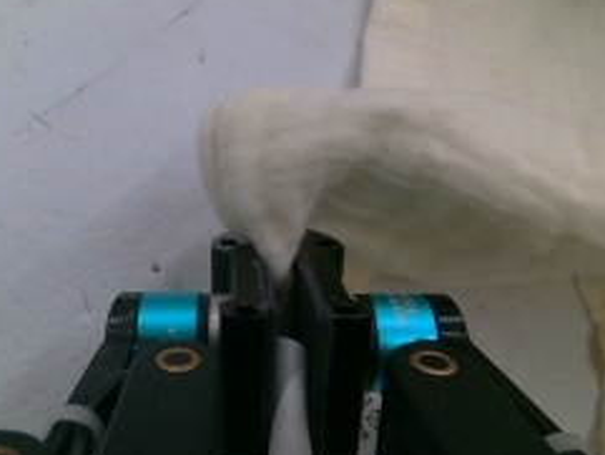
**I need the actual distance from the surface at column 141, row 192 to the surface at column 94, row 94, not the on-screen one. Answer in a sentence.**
The distance from the surface at column 141, row 192 to the surface at column 94, row 94 is 3.1 centimeters.

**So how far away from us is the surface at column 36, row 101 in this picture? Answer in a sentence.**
The camera depth at the surface at column 36, row 101 is 12.8 centimeters.

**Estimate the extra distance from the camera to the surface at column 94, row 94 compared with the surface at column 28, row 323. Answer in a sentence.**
Taking the surface at column 28, row 323 as the reference, the surface at column 94, row 94 is farther away by 2.9 centimeters.

